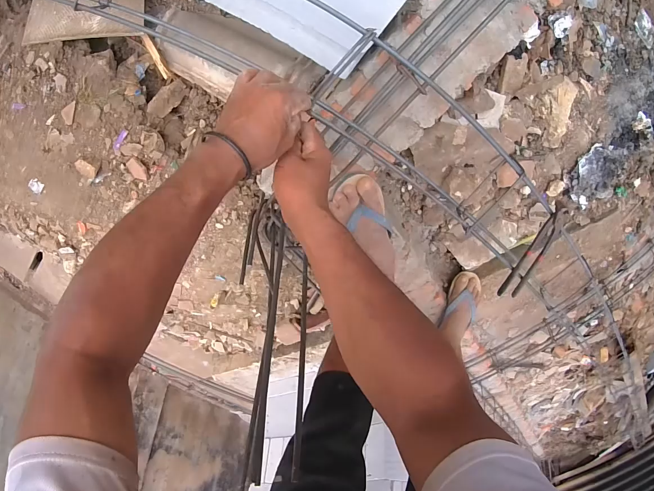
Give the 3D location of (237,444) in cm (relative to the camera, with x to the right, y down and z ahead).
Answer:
(-66.3, 162.8, 242.9)

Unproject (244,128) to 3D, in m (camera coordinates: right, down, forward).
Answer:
(-0.078, -0.115, 0.321)

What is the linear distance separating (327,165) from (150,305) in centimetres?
25.4

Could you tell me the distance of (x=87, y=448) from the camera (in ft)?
0.476

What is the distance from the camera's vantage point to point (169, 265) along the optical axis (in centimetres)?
27.8

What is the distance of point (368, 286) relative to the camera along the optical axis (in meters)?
0.338

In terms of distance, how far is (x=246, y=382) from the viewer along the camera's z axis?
1.517 m

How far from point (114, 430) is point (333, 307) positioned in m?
0.242

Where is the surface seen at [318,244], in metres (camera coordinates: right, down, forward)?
(-0.009, -0.001, 0.369)

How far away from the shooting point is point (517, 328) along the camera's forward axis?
1.175 meters

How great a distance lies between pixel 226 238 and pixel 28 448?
84.4 centimetres

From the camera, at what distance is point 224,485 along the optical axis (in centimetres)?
217.9

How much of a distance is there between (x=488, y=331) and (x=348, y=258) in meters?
1.056

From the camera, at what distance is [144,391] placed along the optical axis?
188.8cm

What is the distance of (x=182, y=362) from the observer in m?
1.801

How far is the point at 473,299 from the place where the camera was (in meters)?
0.934

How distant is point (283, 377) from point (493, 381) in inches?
39.79
